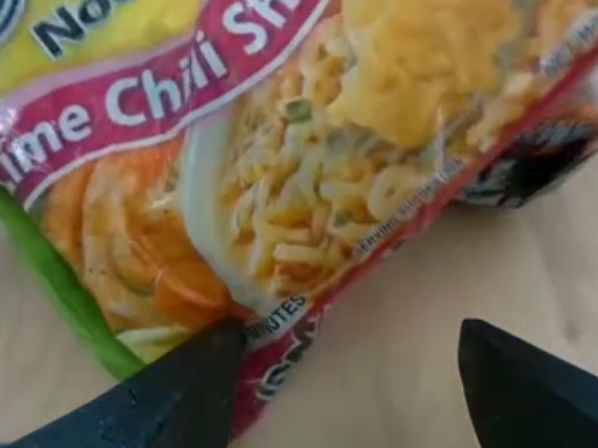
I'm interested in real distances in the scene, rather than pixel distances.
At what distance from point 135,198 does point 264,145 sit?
1.04 inches

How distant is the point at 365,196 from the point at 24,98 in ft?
0.225

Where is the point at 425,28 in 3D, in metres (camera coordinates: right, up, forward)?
(0.022, 0.034, 0.093)

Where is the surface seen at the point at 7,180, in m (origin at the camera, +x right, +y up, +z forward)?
(-0.058, 0.009, 0.104)

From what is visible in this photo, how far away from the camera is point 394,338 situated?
0.412ft

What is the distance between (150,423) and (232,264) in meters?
0.040

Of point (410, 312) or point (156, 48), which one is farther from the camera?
point (410, 312)

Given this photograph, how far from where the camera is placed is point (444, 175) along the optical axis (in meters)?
0.096

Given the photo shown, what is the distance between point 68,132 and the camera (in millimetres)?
101

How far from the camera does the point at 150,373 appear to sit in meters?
0.077

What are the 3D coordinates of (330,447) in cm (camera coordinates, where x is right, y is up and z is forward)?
(0.7, -4.8, 11.0)

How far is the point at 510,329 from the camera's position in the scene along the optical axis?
129 mm

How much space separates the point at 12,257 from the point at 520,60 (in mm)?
123

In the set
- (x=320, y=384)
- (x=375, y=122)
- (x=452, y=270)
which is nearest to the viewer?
(x=375, y=122)

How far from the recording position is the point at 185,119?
98mm

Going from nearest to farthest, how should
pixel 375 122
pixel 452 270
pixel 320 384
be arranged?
pixel 375 122 → pixel 320 384 → pixel 452 270

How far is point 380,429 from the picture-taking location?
0.113 meters

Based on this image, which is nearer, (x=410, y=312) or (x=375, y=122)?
(x=375, y=122)

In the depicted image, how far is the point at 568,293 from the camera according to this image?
0.136 meters

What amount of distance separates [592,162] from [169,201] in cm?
13.5

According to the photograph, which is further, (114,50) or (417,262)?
(417,262)

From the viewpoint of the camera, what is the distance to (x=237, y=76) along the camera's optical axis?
0.097 meters

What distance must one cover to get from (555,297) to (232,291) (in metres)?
0.088
